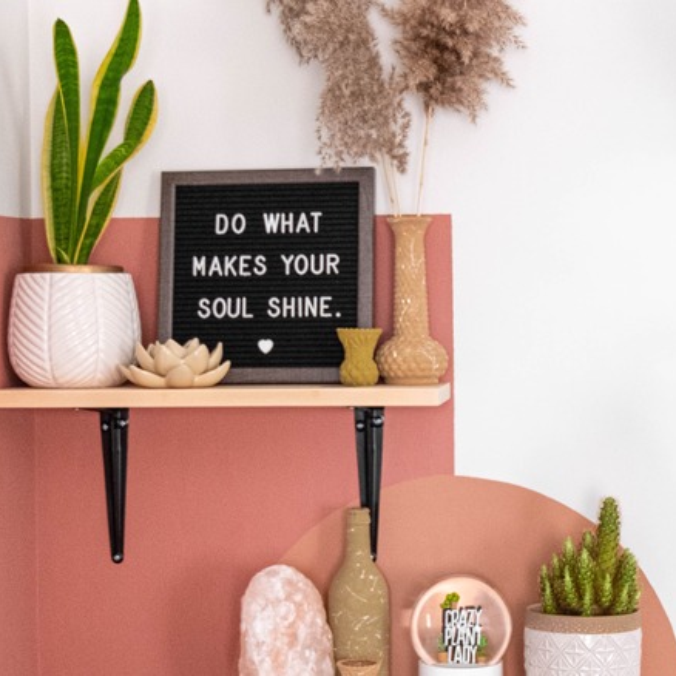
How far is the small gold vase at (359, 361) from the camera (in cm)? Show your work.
Edge pixels: (359, 327), (359, 386)
Actual span ~ 8.5 cm
Apparent span = 386 - 327 = 59 px
Focal length ~ 1220 px
Distance from the camera = focal length * actual span / apparent span = 1220 * 8.5 / 59 = 175.8 cm
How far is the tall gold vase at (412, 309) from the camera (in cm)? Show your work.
Edge pixels: (413, 214), (412, 385)
Actual span ~ 25.3 cm
Apparent span = sqrt((413 - 412)**2 + (385 - 214)**2) = 171 px
Distance from the camera = focal length * actual span / apparent span = 1220 * 25.3 / 171 = 180.5 cm
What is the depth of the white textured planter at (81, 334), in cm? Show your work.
Edge pixels: (6, 327), (141, 327)
Actual span ~ 19.6 cm
Apparent span = 141 - 6 = 135 px
Distance from the camera = focal length * actual span / apparent span = 1220 * 19.6 / 135 = 177.1 cm
